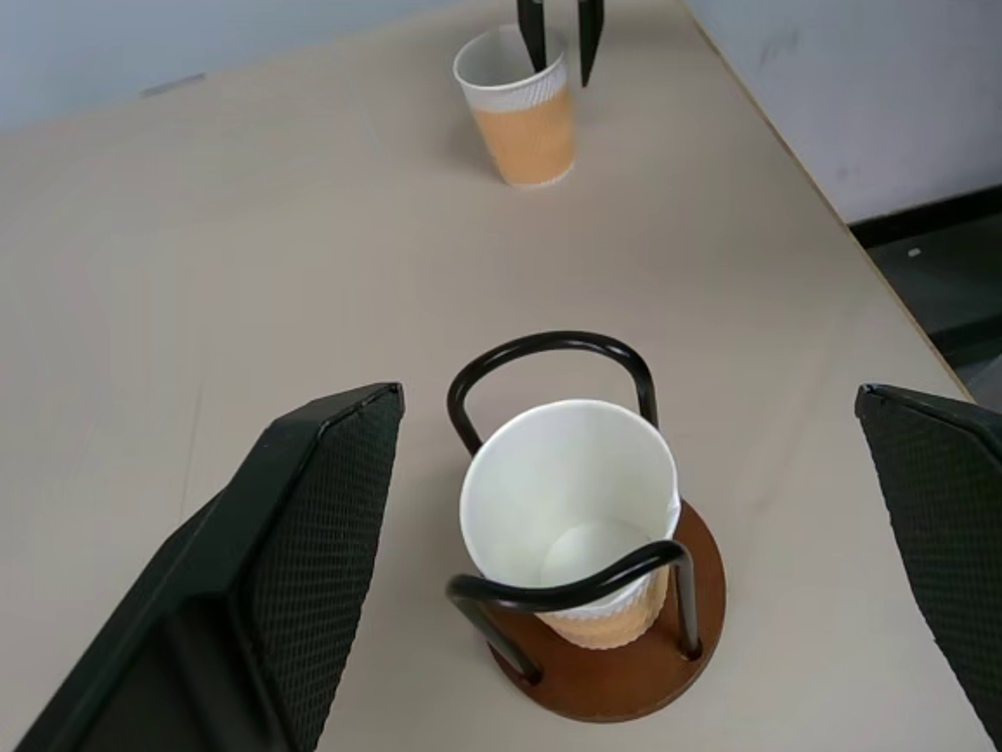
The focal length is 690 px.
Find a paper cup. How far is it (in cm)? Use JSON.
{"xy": [522, 111], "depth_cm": 40.8}
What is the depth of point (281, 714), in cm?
6.6
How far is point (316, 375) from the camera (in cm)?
38.4
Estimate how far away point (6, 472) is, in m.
0.387
